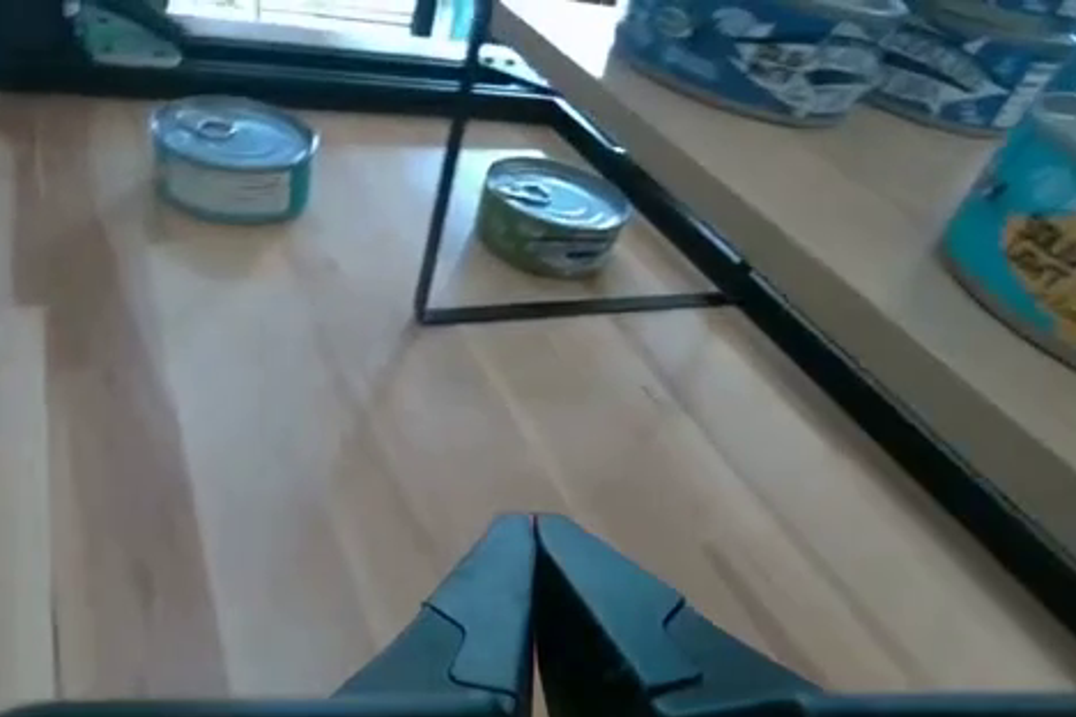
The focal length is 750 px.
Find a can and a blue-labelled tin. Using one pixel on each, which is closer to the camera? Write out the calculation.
Can: at (233, 145), depth ≈ 38.8 cm
Blue-labelled tin: at (773, 58), depth ≈ 20.8 cm
Comparison: 20.8 < 38.8
Closer: blue-labelled tin
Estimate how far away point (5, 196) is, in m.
0.363
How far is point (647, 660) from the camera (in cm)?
6.4
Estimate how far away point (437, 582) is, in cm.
25.3
